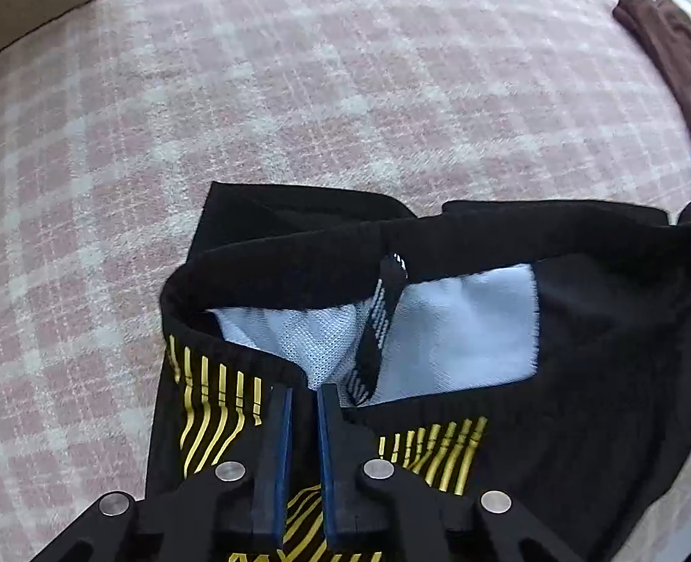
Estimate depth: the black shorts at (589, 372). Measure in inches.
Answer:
6.4 in or so.
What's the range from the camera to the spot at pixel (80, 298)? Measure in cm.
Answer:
14.1 cm or so.
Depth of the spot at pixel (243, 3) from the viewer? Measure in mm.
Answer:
That's 184 mm.
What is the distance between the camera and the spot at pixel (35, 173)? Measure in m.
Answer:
0.146 m or so.
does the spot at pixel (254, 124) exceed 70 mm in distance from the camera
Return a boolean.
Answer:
True
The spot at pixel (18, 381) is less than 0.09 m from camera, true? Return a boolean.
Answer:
False
